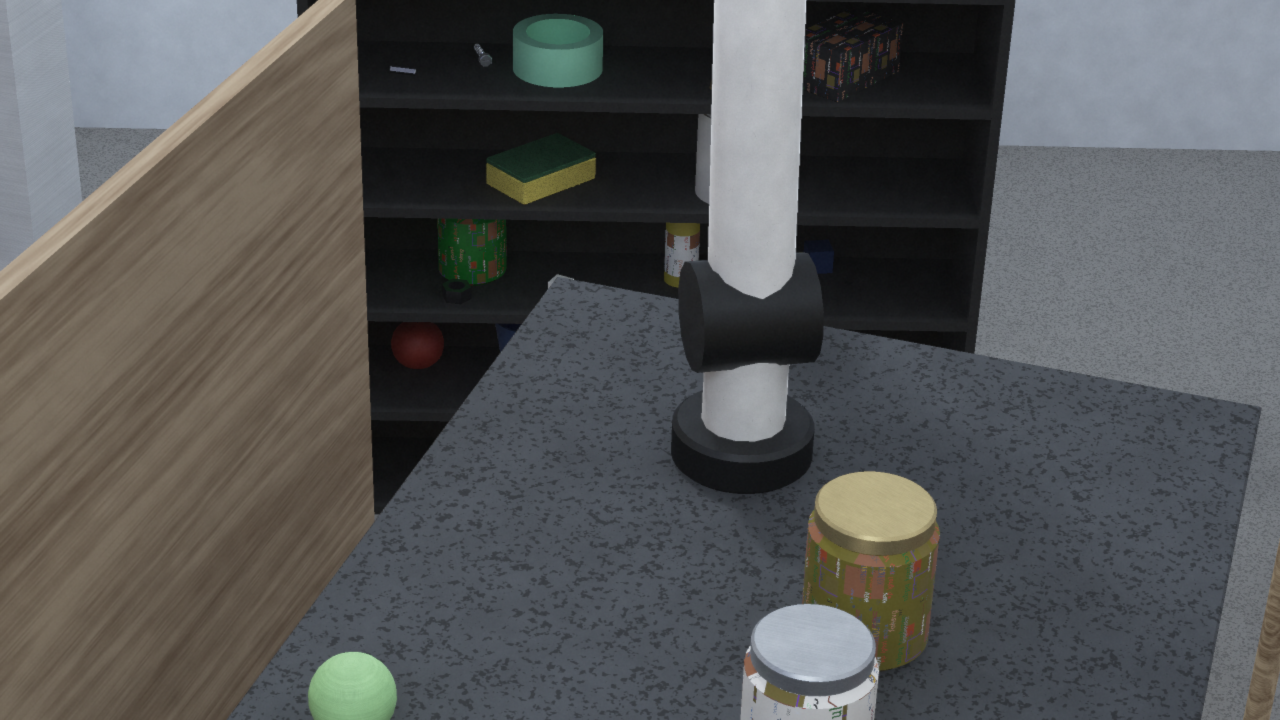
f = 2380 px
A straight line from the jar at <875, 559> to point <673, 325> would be 0.49 metres long.
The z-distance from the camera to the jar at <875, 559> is 1.56 metres.
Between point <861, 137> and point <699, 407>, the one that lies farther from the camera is point <861, 137>.
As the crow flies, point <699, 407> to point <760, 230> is 0.18 metres.
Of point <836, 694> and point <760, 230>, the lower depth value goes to point <836, 694>.
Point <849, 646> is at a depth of 1.45 metres.
